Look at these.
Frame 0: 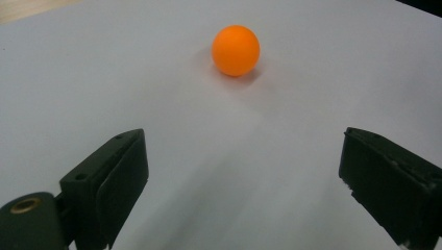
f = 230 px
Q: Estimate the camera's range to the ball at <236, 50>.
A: around 17.2 centimeters
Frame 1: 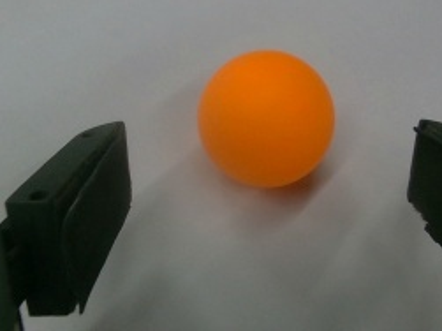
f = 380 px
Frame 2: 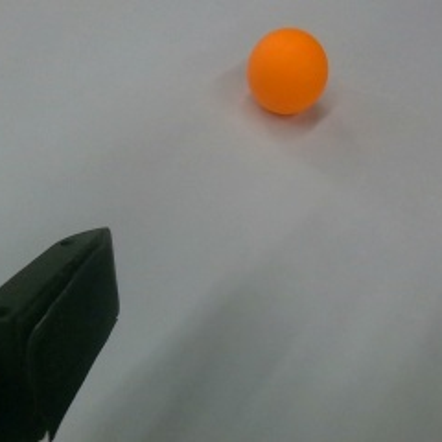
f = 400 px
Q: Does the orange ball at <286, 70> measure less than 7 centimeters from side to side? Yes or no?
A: yes
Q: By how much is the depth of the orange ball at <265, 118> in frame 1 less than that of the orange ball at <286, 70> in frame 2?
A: 8.5 centimeters
